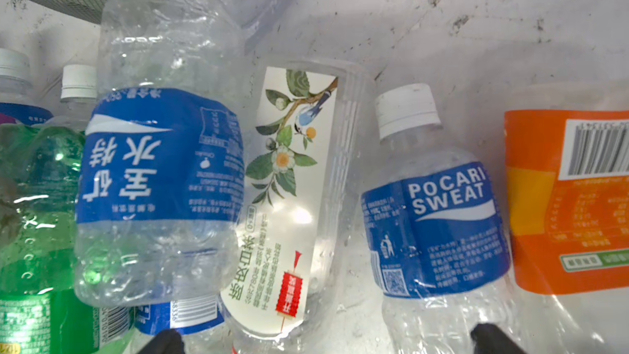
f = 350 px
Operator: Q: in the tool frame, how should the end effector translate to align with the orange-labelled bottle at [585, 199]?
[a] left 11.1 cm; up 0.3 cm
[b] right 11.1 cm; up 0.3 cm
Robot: [b] right 11.1 cm; up 0.3 cm
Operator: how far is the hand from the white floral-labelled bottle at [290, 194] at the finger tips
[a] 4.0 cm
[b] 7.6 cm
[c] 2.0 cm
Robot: [b] 7.6 cm
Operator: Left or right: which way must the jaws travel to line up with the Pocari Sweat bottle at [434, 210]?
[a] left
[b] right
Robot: [b] right
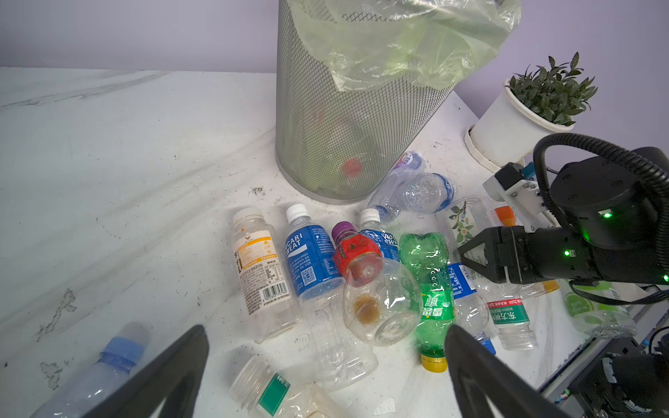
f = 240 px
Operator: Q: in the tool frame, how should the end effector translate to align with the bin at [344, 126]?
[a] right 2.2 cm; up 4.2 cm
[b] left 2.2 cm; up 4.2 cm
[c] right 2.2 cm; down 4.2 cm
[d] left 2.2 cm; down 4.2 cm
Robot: [a] right 2.2 cm; up 4.2 cm
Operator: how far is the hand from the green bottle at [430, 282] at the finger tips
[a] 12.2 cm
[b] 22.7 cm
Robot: [b] 22.7 cm
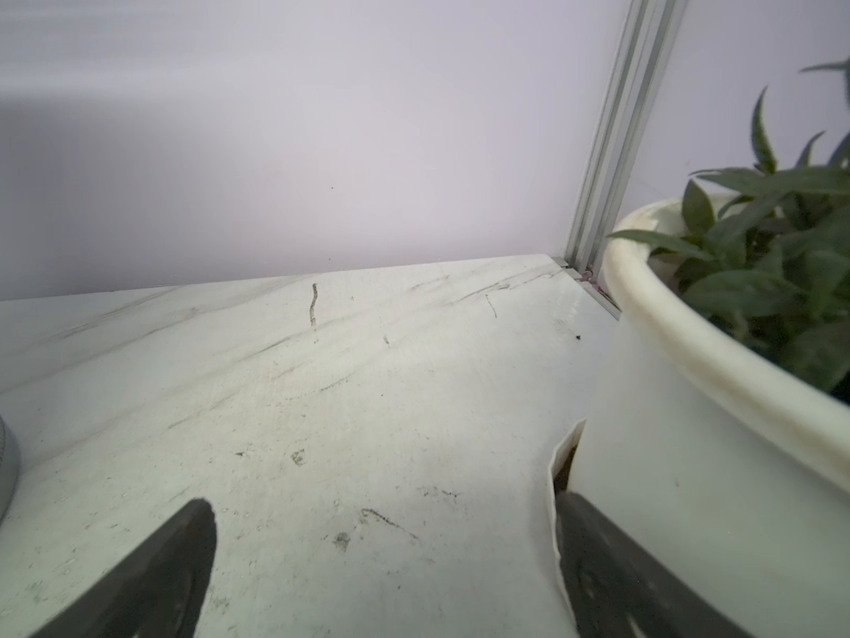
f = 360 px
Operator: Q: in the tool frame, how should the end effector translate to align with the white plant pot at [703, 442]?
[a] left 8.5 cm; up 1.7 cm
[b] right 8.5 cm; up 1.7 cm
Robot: [b] right 8.5 cm; up 1.7 cm
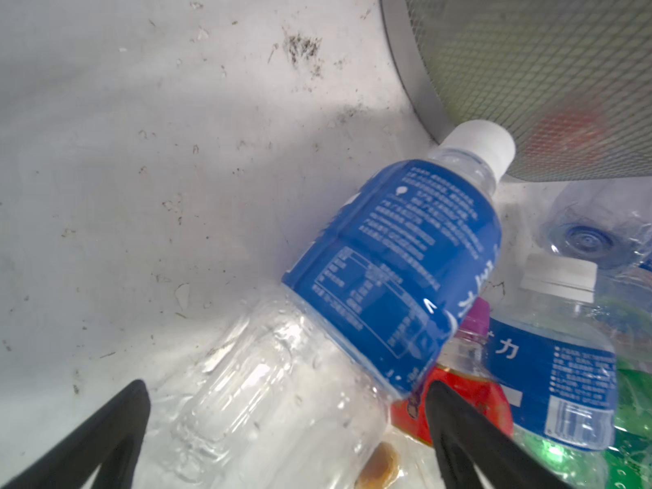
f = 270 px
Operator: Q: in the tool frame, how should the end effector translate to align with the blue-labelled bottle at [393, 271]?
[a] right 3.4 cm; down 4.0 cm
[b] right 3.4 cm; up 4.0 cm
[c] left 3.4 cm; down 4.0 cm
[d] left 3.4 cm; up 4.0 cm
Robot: [b] right 3.4 cm; up 4.0 cm
